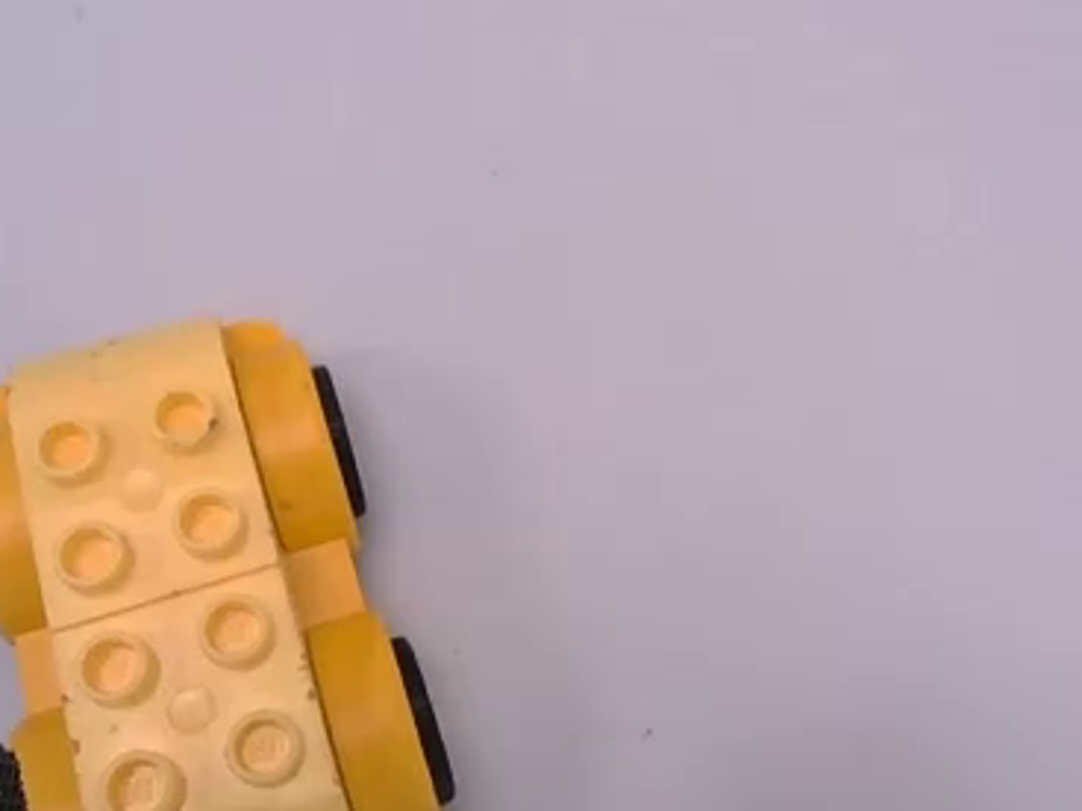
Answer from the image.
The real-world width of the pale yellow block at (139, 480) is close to 0.031 meters.
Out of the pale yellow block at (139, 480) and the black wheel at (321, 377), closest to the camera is the pale yellow block.
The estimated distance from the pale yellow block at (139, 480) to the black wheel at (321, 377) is 0.037 meters.
